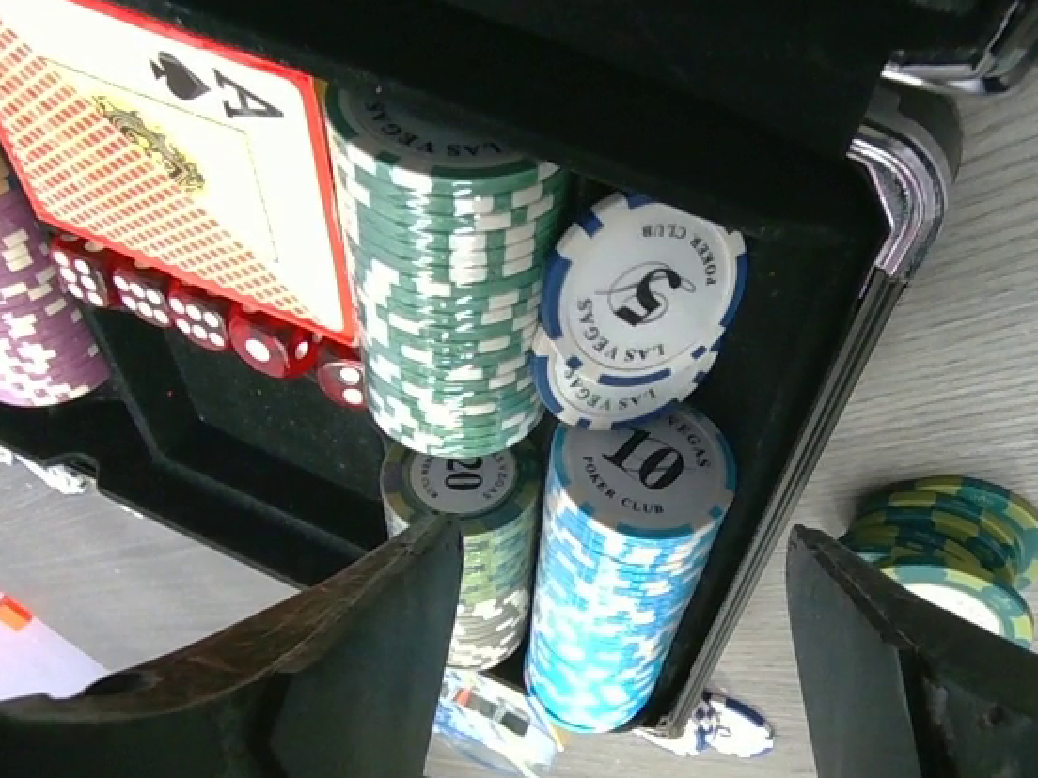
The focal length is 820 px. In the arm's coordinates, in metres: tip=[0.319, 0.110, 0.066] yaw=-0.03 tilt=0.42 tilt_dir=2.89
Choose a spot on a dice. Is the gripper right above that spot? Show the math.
Dice: at (279, 350)
Where the gripper would land: (703, 393)
Gap right in the picture: about -0.103 m
Gap up in the picture: about -0.007 m, ignoring height (the point only appears above the landing spot because of the viewpoint)
Picture right, in the arm's axes = (cos(yaw), sin(yaw)) = (cos(-0.03), sin(-0.03)) = (1.000, -0.030)
Picture up, in the arm's axes = (-sin(yaw), cos(yaw)) = (0.030, 1.000)
Move = gap right * picture right + gap up * picture up = -0.103 * (1.000, -0.030) + (-0.007) * (0.030, 1.000) = (-0.103, -0.004) m
New position = tip + move = (0.319, 0.110) + (-0.103, -0.004) = (0.216, 0.106) m
Length of the move = sqrt((-0.103)^2 + (-0.004)^2) = 0.103 m
Lined up (within 0.02 m)? 0.103 >= 0.02, so no
